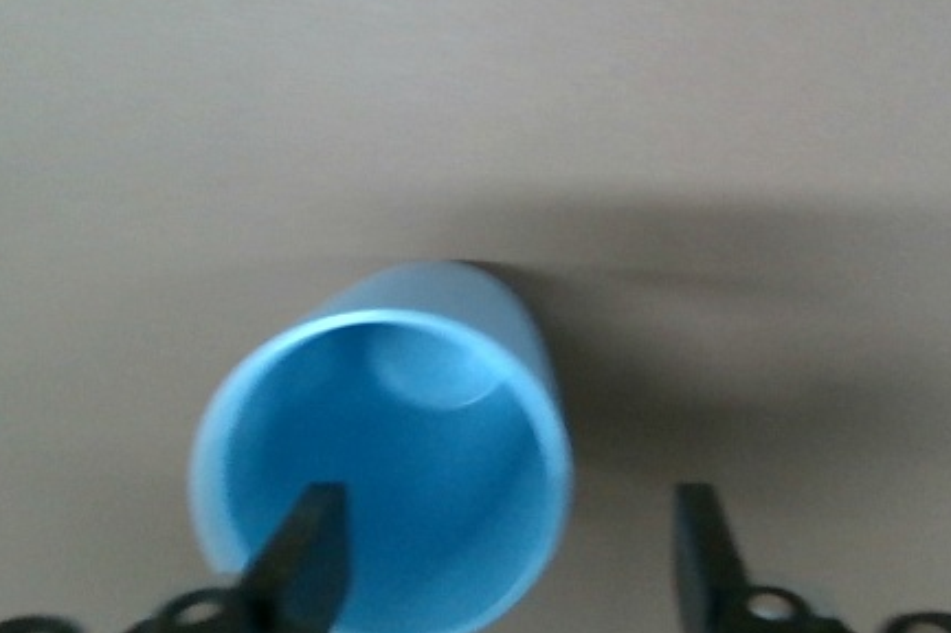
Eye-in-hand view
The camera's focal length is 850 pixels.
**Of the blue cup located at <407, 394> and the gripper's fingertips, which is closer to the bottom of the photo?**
The gripper's fingertips are nearer the bottom of the photo than the blue cup located at <407, 394>.

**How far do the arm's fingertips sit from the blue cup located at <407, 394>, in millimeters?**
Close to 117 mm.

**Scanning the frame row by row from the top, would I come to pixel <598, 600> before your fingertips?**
No.

